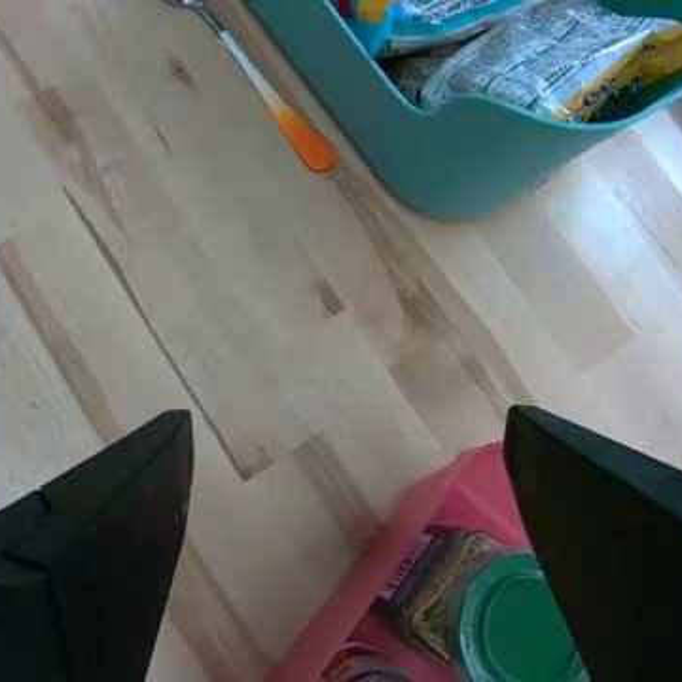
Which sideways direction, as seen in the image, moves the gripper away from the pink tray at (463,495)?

left

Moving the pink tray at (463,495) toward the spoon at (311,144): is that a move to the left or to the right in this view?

left

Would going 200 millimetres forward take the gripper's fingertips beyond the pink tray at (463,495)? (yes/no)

Yes

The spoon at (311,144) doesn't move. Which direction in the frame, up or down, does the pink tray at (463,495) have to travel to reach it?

up

